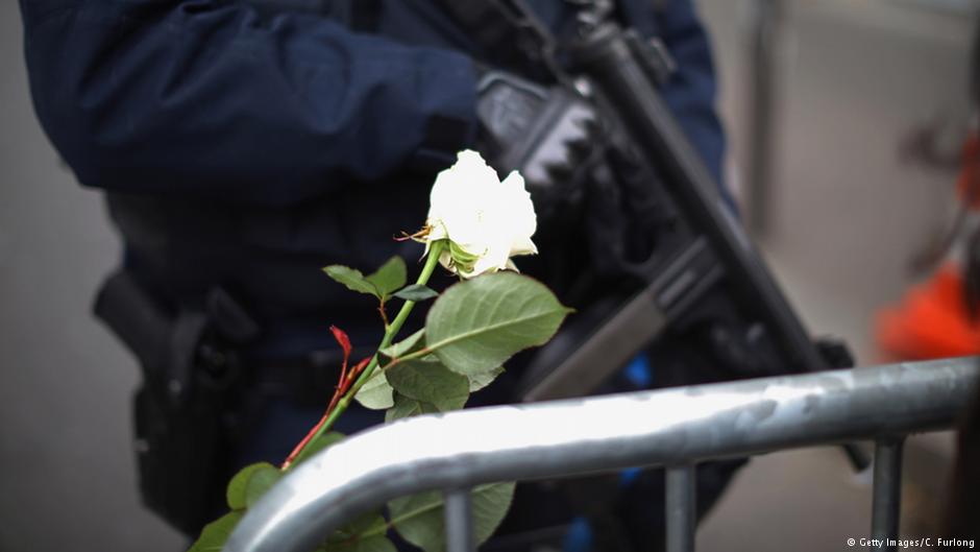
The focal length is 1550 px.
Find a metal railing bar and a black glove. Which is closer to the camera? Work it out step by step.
Metal railing bar: at (887, 492), depth ≈ 94.1 cm
Black glove: at (539, 140), depth ≈ 128.1 cm
Compare the depths: 94.1 < 128.1
Answer: metal railing bar
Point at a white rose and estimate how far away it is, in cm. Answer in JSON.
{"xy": [480, 217], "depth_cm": 86.8}
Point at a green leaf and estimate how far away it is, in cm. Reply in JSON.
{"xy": [491, 320], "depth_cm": 87.2}
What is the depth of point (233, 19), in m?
1.220
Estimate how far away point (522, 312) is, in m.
0.872
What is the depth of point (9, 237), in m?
1.888
